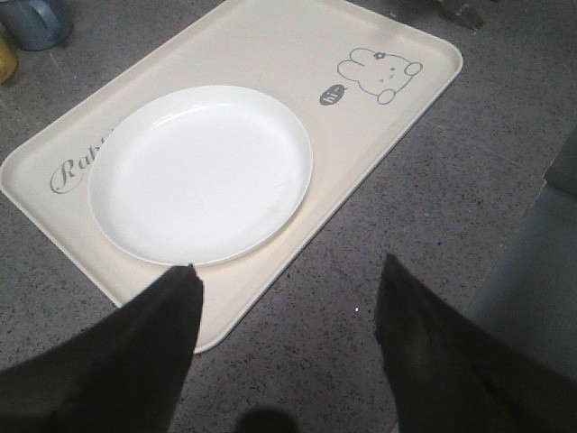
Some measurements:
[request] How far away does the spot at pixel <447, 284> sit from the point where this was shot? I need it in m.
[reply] 0.314 meters.
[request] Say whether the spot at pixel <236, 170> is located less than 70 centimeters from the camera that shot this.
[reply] Yes.
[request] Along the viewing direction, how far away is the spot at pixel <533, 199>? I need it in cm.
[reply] 34.6 centimeters.
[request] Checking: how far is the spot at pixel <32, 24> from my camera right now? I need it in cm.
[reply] 47.3 centimeters.
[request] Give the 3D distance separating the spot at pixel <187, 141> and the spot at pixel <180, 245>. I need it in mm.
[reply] 108 millimeters.
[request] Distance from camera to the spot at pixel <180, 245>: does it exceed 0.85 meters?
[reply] No.
